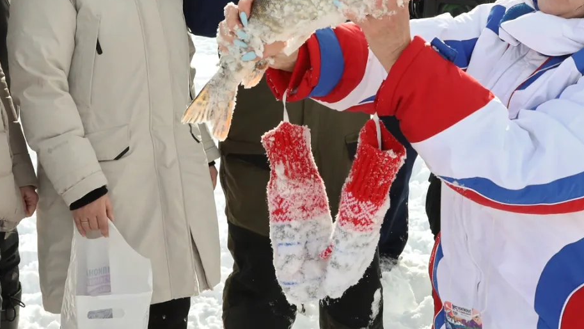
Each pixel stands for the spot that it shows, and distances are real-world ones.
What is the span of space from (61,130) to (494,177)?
61.4 inches

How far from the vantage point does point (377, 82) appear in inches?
84.6

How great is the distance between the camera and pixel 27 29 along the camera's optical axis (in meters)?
2.56

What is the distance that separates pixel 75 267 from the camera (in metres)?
2.68

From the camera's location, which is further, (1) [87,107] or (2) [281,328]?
(2) [281,328]

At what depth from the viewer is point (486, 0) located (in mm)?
3269

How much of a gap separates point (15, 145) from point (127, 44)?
2.02ft

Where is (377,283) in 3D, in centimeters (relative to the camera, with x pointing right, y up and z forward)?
(38, -54, 347)

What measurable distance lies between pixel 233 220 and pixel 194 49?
778 millimetres

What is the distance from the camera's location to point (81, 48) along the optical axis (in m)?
2.68

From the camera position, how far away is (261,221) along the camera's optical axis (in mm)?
3215

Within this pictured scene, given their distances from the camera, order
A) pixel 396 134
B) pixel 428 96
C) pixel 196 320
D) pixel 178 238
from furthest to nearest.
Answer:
pixel 196 320 → pixel 178 238 → pixel 396 134 → pixel 428 96

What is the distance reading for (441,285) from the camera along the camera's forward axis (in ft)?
7.16

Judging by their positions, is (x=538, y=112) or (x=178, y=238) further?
(x=178, y=238)

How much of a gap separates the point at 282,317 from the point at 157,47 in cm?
132

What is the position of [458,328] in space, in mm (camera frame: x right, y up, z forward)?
(443, -438, 2078)

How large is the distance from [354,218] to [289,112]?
37.6 inches

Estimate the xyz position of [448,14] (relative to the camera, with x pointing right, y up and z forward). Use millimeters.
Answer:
(491, 479, 2393)

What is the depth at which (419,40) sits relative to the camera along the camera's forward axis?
172 cm

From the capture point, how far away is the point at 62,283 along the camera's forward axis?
2768mm

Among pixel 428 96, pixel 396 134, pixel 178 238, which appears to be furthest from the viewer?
pixel 178 238

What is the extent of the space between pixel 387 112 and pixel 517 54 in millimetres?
531

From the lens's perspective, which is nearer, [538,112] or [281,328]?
[538,112]
